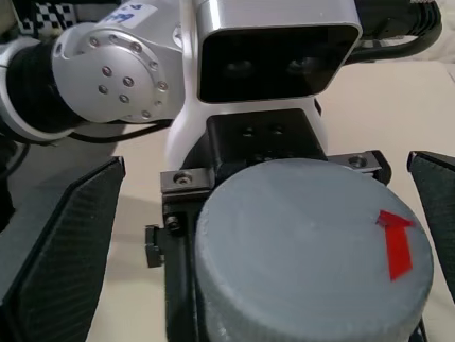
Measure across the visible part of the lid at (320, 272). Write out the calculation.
Actual span ≈ 4.4 cm
Endpoints: (195, 272), (433, 272)
Span in pixels = 433 - 195 = 238 px
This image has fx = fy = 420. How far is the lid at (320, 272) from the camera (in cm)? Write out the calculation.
Distance from the camera = focal length * actual span / span in pixels = 420 * 4.4 / 238 = 7.8 cm
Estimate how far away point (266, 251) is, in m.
0.075
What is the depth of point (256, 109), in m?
0.139
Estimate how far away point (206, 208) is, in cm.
8.6
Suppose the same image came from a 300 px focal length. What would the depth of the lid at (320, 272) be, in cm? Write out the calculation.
Distance from the camera = focal length * actual span / span in pixels = 300 * 4.4 / 238 = 5.5 cm
